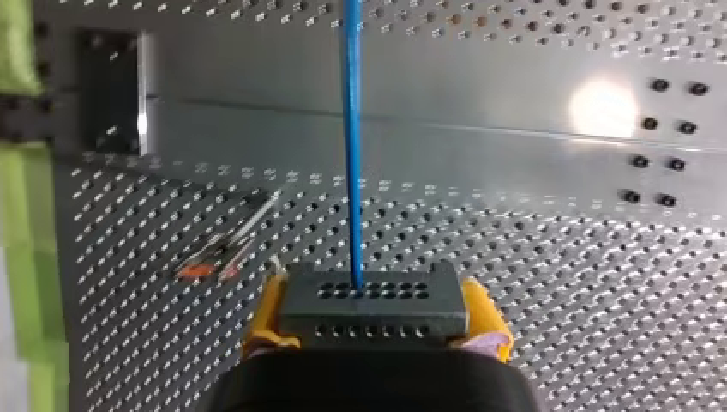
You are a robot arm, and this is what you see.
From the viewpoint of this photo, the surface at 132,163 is 450 millimetres away.
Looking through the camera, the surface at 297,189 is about 449 millimetres away.
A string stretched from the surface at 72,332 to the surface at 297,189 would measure 265 millimetres.
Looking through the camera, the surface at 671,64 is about 403 millimetres away.
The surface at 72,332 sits 500 millimetres from the camera.
